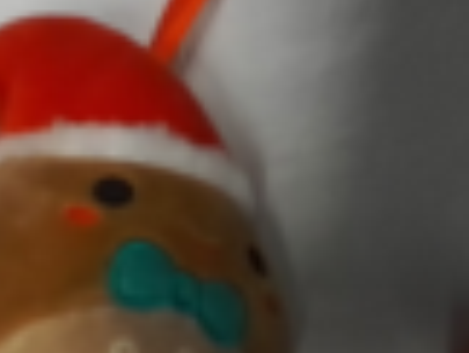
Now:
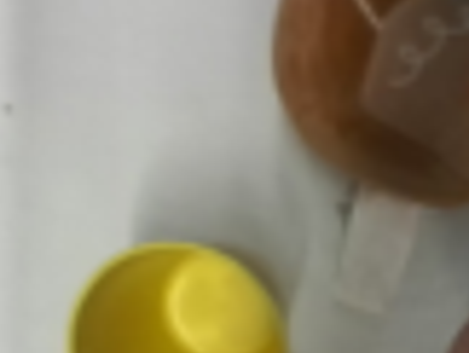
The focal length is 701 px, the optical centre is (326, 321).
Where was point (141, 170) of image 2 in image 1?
out of view
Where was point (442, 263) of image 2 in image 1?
out of view
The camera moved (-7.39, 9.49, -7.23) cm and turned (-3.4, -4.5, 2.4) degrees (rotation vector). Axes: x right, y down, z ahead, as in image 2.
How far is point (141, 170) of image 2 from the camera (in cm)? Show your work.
Same point in image 1: out of view, so can't triangulate
Estimated depth ≈ 30.9 cm
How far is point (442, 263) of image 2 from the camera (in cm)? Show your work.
Same point in image 1: out of view, so can't triangulate
Estimated depth ≈ 30.9 cm
